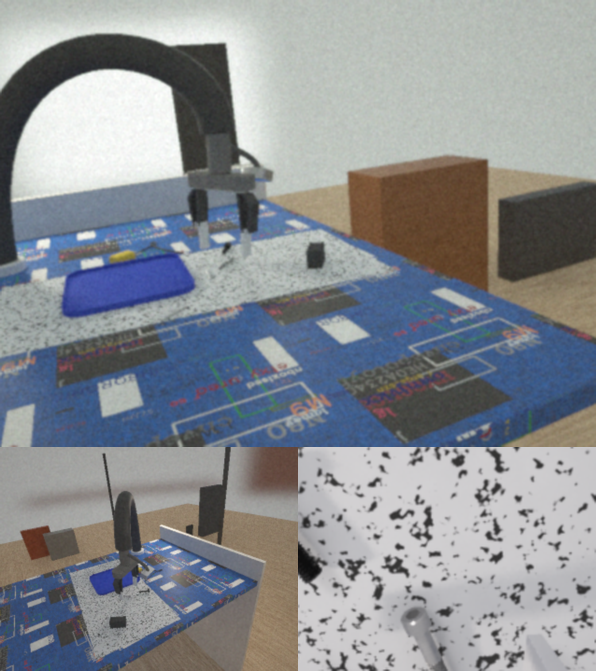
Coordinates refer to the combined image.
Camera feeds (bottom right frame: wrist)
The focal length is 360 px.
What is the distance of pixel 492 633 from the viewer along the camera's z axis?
179 mm

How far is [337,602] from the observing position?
16.3cm

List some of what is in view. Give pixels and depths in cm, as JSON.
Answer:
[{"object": "bolt", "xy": [430, 652], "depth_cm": 16.8}]

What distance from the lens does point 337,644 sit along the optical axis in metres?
0.174

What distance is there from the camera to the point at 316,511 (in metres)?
0.142
